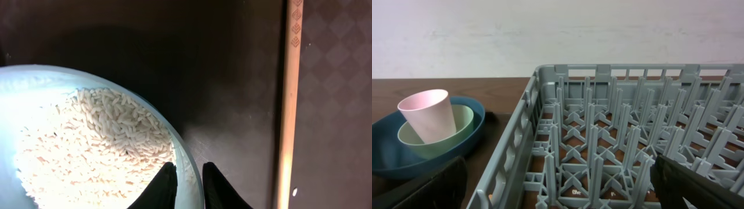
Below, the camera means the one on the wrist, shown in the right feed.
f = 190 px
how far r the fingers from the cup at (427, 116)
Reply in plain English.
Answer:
The fingertips are 29.0 centimeters from the cup at (427, 116).
